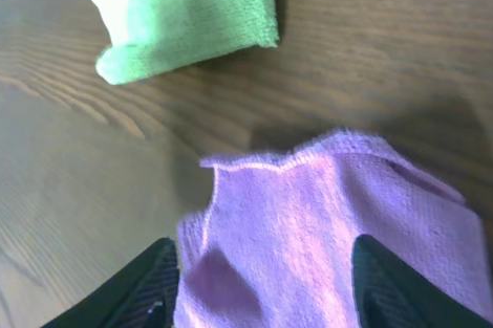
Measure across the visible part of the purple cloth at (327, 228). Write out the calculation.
Actual span ~ 16.2 cm
Endpoints: (178, 232), (479, 225)
Apparent span = sqrt((479 - 178)**2 + (232 - 225)**2) = 301 px
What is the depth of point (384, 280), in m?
0.071
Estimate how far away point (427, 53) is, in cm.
18.2
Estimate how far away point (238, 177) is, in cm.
19.3
